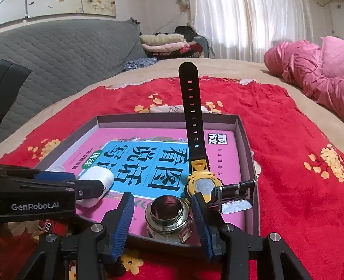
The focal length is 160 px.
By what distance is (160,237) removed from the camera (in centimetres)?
10.9

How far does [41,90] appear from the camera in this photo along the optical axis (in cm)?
60.7

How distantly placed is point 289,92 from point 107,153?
2.286 feet

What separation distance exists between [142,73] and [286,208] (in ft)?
3.26

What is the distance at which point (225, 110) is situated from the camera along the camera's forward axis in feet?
1.22

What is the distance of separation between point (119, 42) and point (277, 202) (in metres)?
1.57

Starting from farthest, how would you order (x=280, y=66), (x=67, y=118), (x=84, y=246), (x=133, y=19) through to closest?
(x=133, y=19) > (x=280, y=66) > (x=67, y=118) > (x=84, y=246)

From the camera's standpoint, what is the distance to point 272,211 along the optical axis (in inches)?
5.39

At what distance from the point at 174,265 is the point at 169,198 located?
6.1 cm

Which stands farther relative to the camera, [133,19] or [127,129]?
[133,19]

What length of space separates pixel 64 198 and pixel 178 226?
0.08m

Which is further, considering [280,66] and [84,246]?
[280,66]

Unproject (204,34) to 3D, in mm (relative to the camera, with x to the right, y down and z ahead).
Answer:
(552, -1745, 2206)

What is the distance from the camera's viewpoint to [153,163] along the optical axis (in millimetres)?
219

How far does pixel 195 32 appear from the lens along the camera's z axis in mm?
2206

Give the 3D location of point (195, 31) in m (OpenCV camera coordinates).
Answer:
(0.401, -1.793, 2.204)

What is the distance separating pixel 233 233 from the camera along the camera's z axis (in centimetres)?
6.6

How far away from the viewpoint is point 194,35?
2.19 meters

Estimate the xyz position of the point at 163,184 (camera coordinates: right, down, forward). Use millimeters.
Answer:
(-10, 52, 185)

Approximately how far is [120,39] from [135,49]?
26.1 cm

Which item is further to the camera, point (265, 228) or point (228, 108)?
point (228, 108)

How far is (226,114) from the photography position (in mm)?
267

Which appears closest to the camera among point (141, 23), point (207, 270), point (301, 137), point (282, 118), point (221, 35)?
point (207, 270)
